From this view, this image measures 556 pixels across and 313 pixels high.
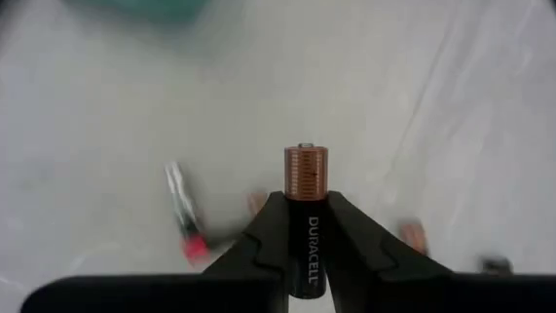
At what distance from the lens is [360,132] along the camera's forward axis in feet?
0.75

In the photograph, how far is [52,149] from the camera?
0.23m

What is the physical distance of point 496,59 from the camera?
0.23 m

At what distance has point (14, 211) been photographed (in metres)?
0.23

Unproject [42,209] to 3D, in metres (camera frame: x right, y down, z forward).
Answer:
(-0.173, 0.039, 0.228)

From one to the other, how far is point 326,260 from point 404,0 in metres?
0.22

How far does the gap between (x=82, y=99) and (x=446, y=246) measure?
286 millimetres

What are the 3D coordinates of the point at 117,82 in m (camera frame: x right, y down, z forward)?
(-0.122, -0.056, 0.235)

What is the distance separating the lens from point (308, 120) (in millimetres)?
231

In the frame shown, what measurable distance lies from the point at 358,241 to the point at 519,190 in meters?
0.22

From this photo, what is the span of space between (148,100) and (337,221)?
19.8 cm

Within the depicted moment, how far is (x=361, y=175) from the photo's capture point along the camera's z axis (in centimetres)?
22.6

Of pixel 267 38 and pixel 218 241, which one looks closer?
pixel 218 241

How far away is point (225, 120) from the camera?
0.760ft

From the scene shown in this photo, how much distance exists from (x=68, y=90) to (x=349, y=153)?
0.708 feet

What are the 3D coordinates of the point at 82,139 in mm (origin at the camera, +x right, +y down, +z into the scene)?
(-146, -12, 232)

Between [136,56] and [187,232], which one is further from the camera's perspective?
[136,56]

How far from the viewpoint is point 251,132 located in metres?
0.23

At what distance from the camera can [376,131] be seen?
229 mm

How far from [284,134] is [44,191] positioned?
0.598ft
